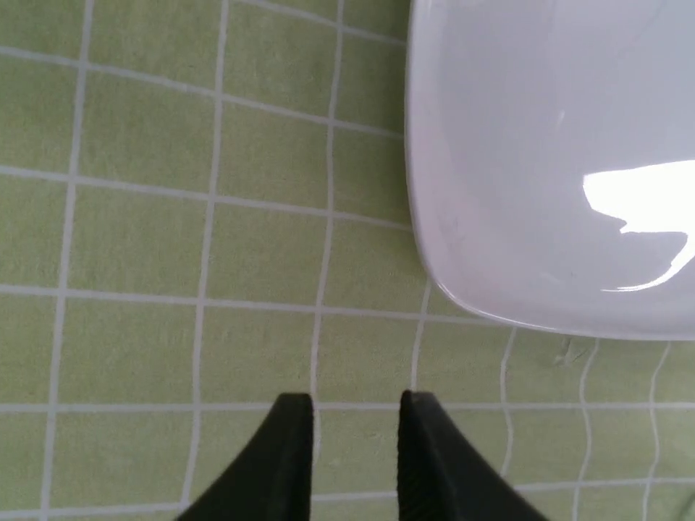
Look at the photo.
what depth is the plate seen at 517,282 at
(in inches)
11.7 in
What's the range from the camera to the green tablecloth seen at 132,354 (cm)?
23.3 cm
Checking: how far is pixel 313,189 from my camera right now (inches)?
10.4 in
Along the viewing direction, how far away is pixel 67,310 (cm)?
22.4 cm
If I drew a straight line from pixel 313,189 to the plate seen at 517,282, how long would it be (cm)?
10.4 cm
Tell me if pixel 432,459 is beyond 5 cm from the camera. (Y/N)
Y
